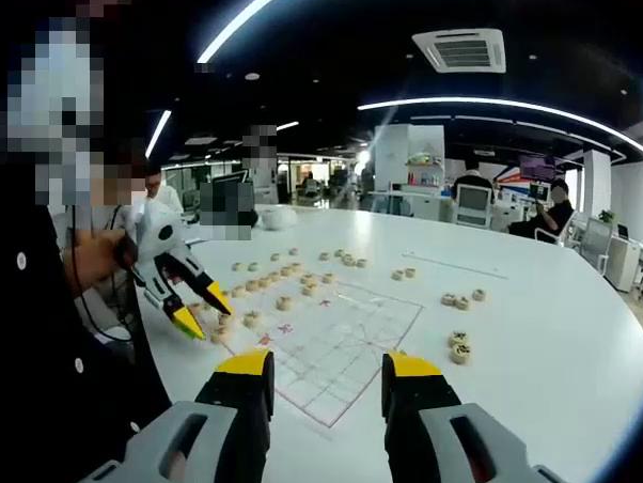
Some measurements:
How far does the camera sit from pixel (x=506, y=293)? Use metres. Leave out the unit.
Answer:
0.32
Let me know the depth of pixel (x=288, y=185). Use metres. Leave out the unit.
Answer:
5.59
Could you estimate how far pixel (x=391, y=265) is from the camera? Use metres. Leave out the unit.
Answer:
0.50
